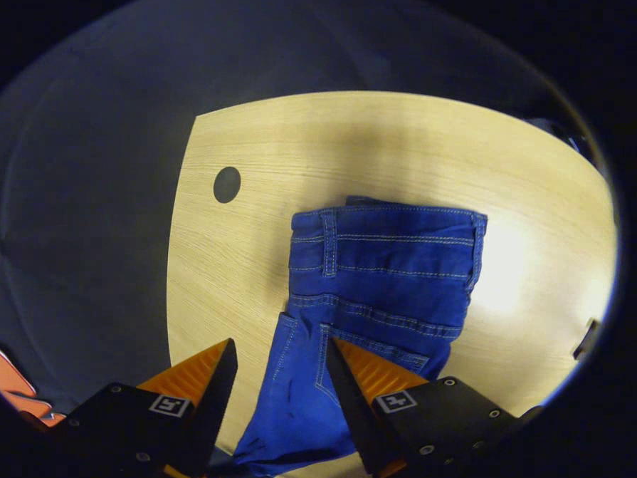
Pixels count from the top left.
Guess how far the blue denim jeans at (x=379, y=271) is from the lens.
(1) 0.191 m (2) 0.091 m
(1) 0.191 m
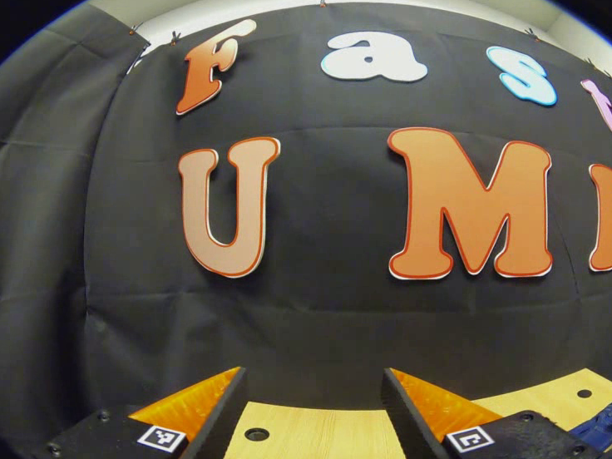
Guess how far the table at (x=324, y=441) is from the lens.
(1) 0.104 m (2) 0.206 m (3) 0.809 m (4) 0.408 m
(4) 0.408 m
